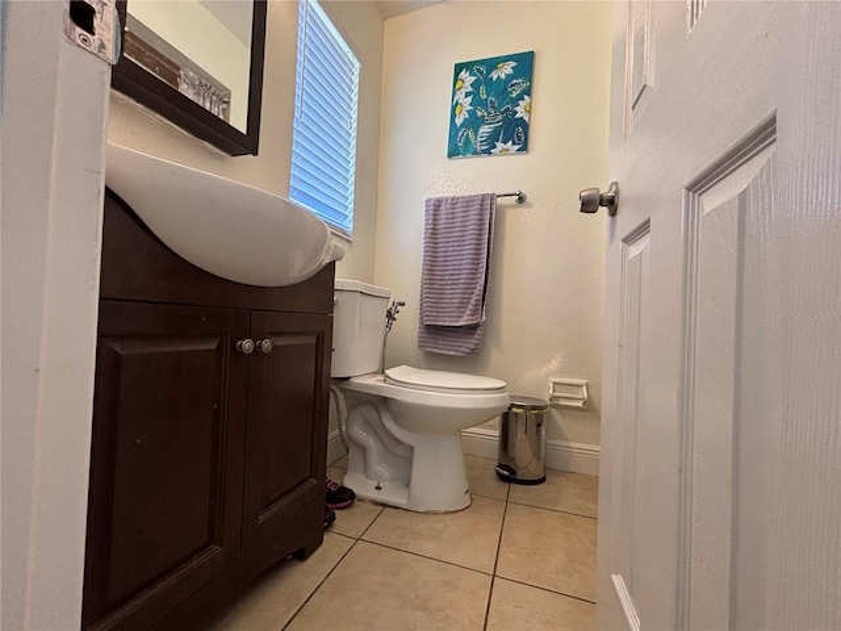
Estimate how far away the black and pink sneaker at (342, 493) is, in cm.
121.7
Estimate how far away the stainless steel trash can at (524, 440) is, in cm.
146.6
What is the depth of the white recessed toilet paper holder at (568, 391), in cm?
159.7
